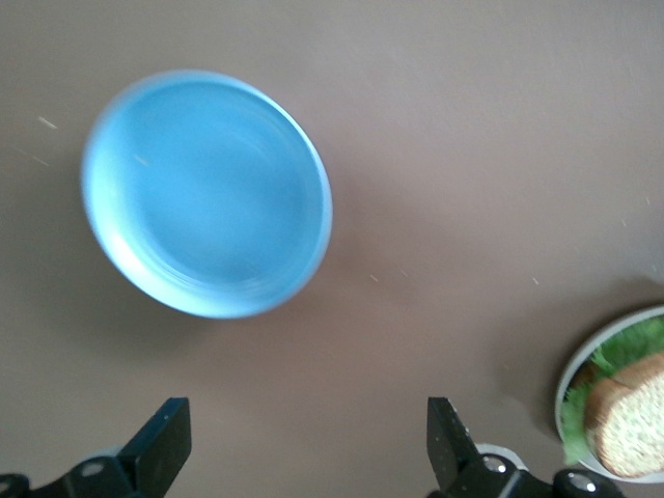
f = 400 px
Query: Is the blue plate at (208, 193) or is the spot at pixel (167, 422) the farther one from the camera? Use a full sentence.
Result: Of the blue plate at (208, 193) and the spot at pixel (167, 422), the one farther from the camera is the blue plate at (208, 193).
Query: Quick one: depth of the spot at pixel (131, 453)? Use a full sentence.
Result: From the viewpoint of this photo, the spot at pixel (131, 453) is 11.4 centimetres away.
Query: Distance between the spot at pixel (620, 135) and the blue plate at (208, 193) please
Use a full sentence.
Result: The real-world distance between the spot at pixel (620, 135) and the blue plate at (208, 193) is approximately 34.4 centimetres.
